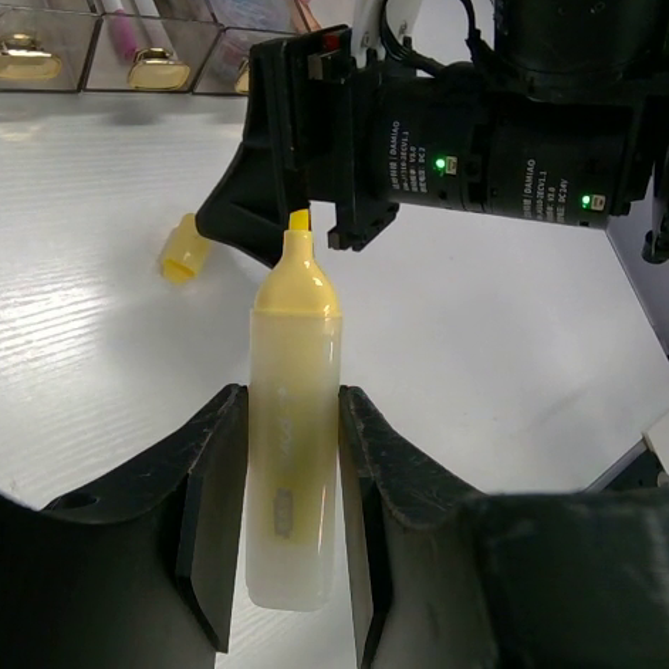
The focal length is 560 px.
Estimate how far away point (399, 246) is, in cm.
47.1
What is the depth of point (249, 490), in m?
0.145
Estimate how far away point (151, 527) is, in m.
0.062
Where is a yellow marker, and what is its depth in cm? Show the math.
Location: (297, 320)
Edge pixels: (286, 608), (299, 210)
Apparent span = √((299 - 286)² + (608 - 210)²) = 398 px
Real span ≈ 10.4 cm
Distance from the camera = focal length × real span / apparent span = 560 × 10.4 / 398 = 14.6 cm
